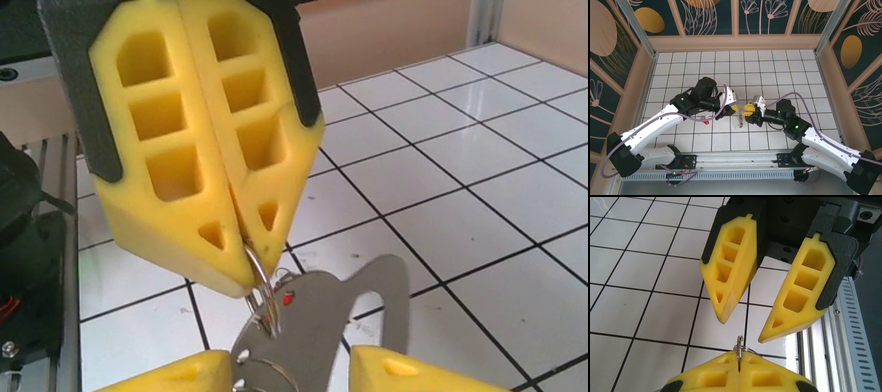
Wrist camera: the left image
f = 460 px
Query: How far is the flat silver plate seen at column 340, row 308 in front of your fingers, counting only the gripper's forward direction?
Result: 2.9 centimetres
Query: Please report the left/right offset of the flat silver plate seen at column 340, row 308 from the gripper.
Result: Right 1.4 centimetres
